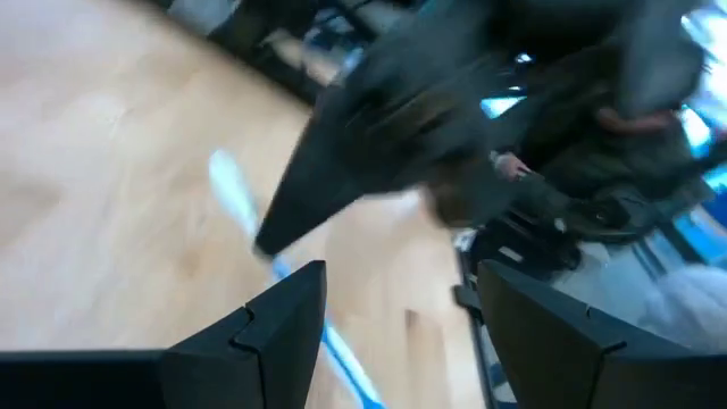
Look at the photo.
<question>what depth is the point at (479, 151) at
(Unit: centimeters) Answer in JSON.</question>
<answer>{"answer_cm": 13.4}</answer>
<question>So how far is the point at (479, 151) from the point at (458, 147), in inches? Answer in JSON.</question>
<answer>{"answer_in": 0.4}</answer>
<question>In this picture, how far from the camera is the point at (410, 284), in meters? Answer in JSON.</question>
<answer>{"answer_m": 0.400}</answer>
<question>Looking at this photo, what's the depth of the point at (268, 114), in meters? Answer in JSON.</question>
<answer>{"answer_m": 0.458}</answer>
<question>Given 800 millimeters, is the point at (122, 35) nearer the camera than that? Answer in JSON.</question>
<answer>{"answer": true}</answer>
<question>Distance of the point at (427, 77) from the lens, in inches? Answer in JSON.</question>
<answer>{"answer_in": 5.0}</answer>
